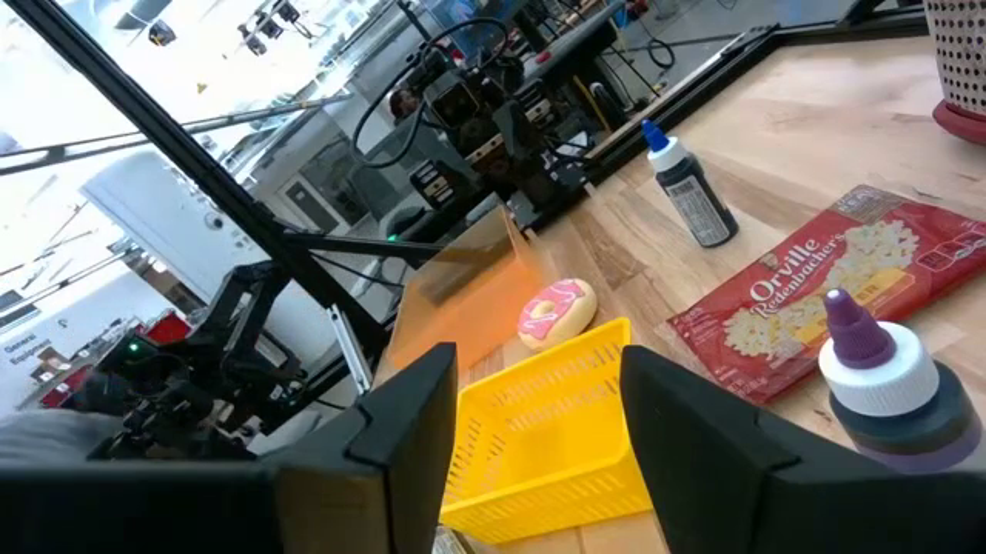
> Out of the bottle at column 706, row 216 and the yellow basket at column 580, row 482, which is closer to the end effector?
yellow basket
> Out of the donut and the red snack packet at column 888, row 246, which is closer to the end effector?
red snack packet
